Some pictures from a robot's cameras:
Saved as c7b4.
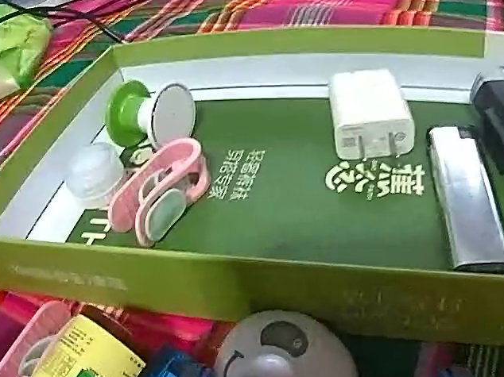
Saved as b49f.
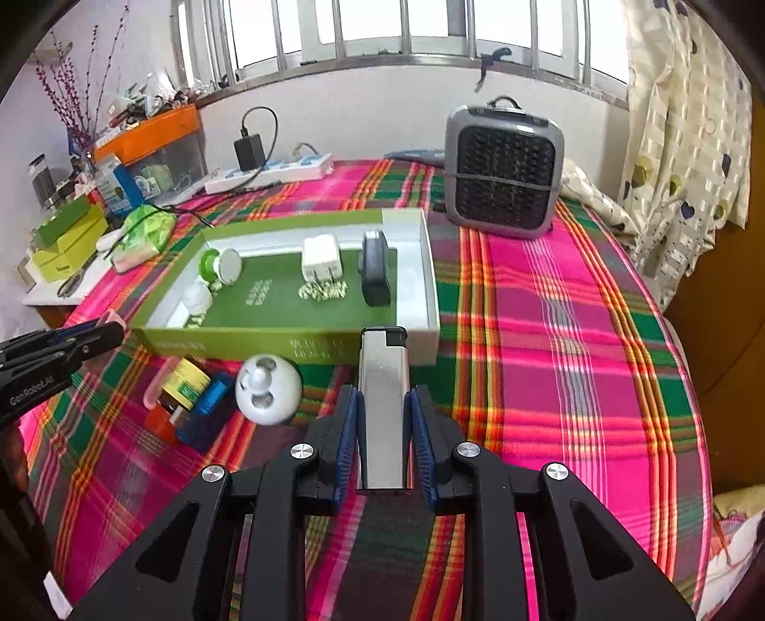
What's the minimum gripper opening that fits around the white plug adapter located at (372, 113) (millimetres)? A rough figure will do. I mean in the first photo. Close to 32 mm.
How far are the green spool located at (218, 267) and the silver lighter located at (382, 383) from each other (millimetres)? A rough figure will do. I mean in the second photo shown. roughly 197 mm
